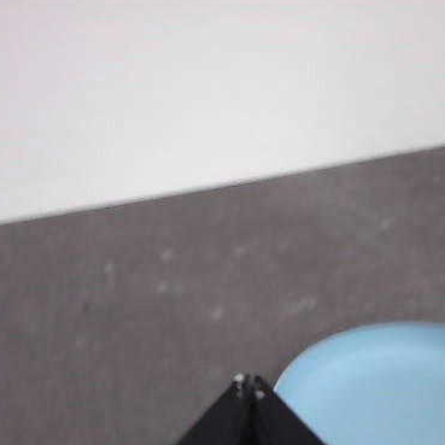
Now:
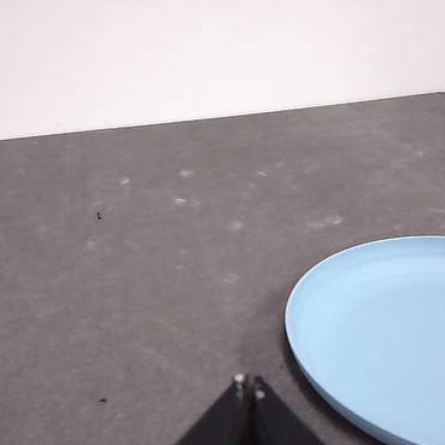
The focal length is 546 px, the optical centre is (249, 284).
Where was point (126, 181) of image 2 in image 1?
[109, 267]
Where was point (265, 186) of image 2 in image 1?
[243, 266]
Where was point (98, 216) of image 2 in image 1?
[85, 308]
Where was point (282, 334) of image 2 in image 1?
hidden
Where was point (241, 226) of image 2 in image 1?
[222, 313]
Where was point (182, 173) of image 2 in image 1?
[163, 255]
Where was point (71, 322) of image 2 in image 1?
[66, 431]
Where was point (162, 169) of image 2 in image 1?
[144, 251]
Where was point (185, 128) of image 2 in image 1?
[163, 203]
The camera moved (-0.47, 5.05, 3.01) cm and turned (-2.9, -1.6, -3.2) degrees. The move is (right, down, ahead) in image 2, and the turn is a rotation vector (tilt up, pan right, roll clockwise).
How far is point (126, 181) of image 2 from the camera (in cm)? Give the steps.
In image 1: (109, 267)
Lens distortion: small
With the camera's turn undone = (109, 267) rotated by (2.9, 1.6, 3.2) degrees = (127, 232)
Parallax in y = 232 − 181 = 51 px
Pixels from centre = 232 − 284 = -52 px
Depth = (focal length × move down − pixels from centre × move ahead) / parallax = (546 × 5.05 − (-52) × 3.01) / 51 = (2757.3 − (-156.52)) / 51 = 2913.82 / 51 = 57.1 cm
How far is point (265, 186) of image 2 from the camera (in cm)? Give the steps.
In image 1: (243, 266)
Lens distortion: small
With the camera's turn undone = (243, 266) rotated by (2.9, 1.6, 3.2) degrees = (260, 238)
Parallax in y = 238 − 186 = 52 px
Pixels from centre = 238 − 284 = -46 px
Depth = (focal length × move down − pixels from centre × move ahead) / parallax = (546 × 5.05 − (-46) × 3.01) / 52 = (2757.3 − (-138.46)) / 52 = 2895.76 / 52 = 55.7 cm
